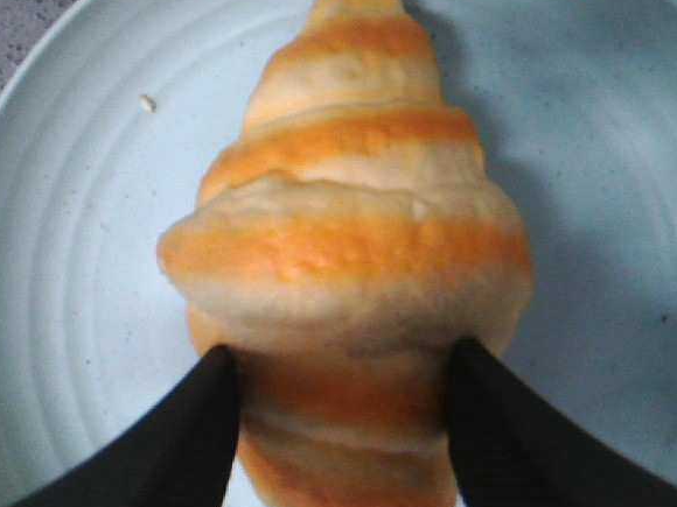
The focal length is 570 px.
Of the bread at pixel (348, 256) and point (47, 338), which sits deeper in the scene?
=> point (47, 338)
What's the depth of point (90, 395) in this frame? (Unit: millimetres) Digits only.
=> 162
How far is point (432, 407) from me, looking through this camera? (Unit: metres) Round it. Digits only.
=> 0.11
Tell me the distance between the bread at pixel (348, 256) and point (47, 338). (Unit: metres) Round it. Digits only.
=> 0.10
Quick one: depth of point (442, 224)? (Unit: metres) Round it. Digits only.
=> 0.11
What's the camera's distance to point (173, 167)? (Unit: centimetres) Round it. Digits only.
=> 16
